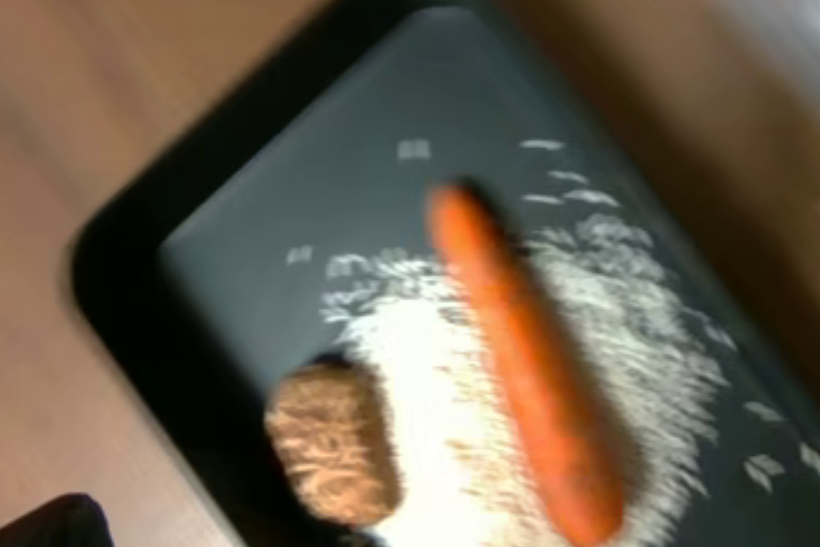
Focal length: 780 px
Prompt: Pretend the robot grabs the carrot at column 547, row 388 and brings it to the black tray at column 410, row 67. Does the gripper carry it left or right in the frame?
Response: left

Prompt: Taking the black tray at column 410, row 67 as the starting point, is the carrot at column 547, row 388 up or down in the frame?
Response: down

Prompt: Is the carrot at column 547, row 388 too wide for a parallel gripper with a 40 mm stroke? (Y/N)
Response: N

